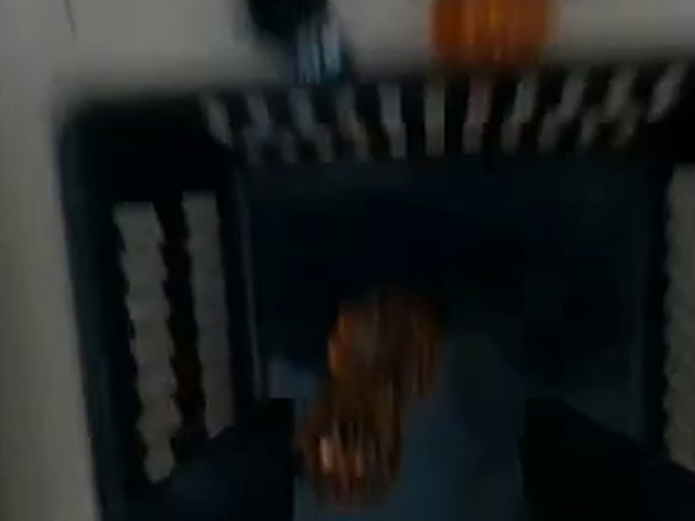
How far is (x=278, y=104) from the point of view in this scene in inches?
4.62

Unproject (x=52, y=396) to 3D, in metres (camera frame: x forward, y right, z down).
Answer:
(0.183, -0.068, 0.032)

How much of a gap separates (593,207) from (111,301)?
9.5cm

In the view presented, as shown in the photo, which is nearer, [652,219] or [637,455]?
[637,455]

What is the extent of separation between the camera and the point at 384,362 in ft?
0.536

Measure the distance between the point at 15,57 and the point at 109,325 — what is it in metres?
0.080

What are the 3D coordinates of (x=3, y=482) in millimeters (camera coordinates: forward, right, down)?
(187, -82, 53)

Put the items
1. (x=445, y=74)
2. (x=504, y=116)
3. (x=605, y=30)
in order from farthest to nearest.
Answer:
(x=605, y=30)
(x=504, y=116)
(x=445, y=74)

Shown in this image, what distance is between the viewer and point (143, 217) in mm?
130

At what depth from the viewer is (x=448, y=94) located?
0.404 feet

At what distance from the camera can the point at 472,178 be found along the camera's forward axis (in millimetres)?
164

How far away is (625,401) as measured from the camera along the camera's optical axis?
0.550 feet

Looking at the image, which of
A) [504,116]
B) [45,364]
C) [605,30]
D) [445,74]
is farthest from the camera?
[45,364]

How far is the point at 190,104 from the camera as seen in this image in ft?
0.376

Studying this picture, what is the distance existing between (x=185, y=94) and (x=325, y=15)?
0.189 feet

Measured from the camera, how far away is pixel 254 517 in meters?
0.076

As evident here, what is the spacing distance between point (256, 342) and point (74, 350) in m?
0.043

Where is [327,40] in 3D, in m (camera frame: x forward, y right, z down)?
(0.161, -0.004, -0.044)

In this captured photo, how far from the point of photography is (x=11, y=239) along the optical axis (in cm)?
17.8

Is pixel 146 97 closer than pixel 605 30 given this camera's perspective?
Yes

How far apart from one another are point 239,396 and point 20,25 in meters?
0.091

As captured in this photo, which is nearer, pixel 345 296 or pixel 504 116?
pixel 504 116

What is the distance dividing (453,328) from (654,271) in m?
0.042
